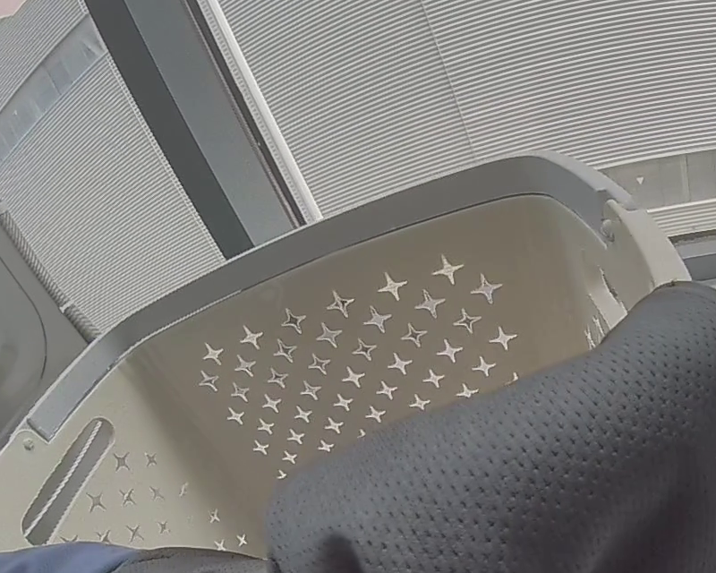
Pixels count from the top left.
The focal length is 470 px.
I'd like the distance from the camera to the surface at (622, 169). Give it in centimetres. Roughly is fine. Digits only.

68

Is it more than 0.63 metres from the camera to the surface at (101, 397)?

No

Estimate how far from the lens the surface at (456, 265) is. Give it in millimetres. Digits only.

292

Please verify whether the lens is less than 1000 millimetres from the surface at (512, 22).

Yes

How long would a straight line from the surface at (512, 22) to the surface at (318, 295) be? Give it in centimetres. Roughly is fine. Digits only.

55

